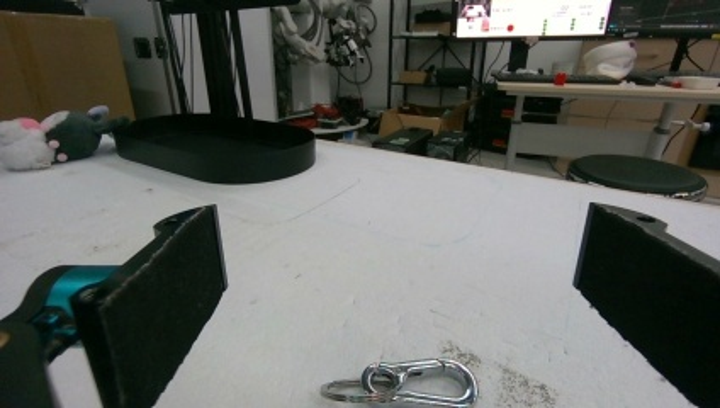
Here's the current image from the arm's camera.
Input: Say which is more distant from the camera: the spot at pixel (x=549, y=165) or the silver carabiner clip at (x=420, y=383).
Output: Probably the spot at pixel (x=549, y=165).
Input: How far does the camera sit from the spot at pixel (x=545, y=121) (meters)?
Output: Around 2.37 m.
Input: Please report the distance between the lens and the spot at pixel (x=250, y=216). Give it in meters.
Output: The camera is 0.31 m from the spot at pixel (x=250, y=216).
